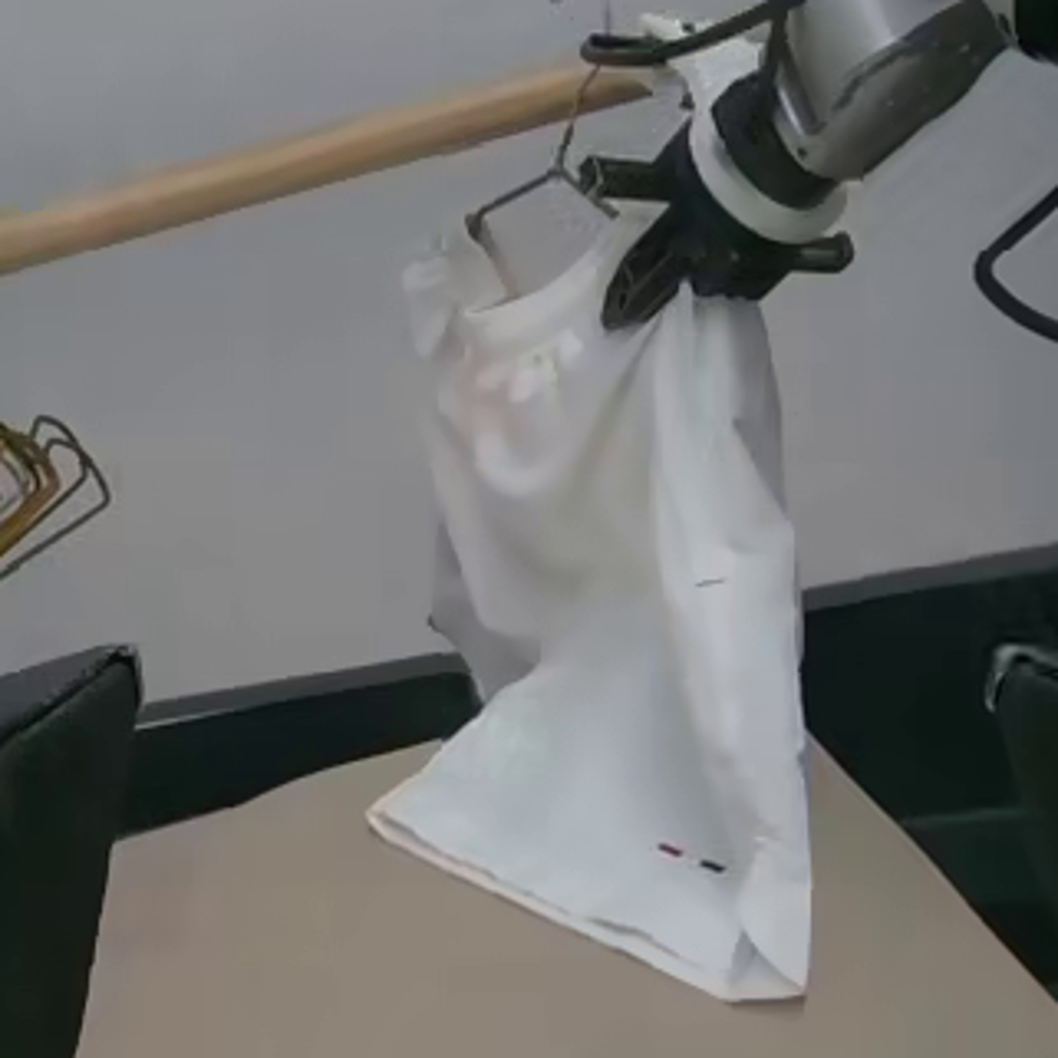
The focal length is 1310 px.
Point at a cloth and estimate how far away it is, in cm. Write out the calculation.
Pixel: (621, 792)
Edges: (589, 252), (589, 934)
Apparent span = 934 − 252 = 682 px
True span ≈ 29.2 cm
Depth = focal length × true span / apparent span = 1310 × 29.2 / 682 = 56.1 cm
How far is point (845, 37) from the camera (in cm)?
41.0
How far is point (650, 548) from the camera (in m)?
0.586
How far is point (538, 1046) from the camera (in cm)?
44.9
